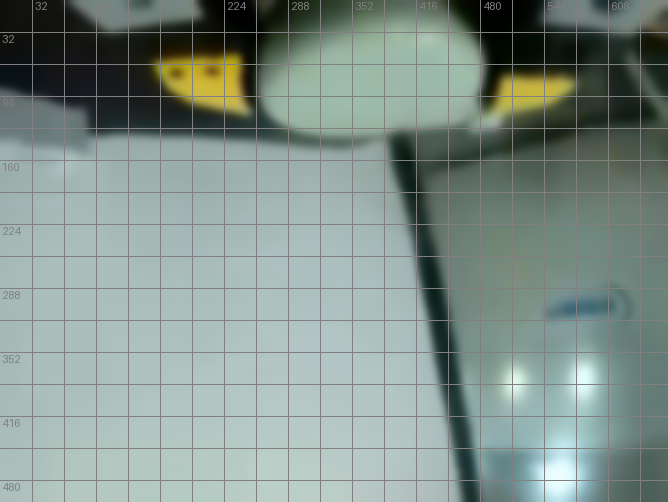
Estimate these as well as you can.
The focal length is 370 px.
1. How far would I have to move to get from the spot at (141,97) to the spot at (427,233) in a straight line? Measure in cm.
85.8
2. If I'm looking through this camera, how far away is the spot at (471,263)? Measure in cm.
100.1
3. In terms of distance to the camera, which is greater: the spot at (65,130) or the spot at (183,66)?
spot at (65,130)
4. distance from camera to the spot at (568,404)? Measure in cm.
83.3
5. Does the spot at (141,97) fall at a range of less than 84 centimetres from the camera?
yes
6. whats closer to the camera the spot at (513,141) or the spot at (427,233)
spot at (513,141)
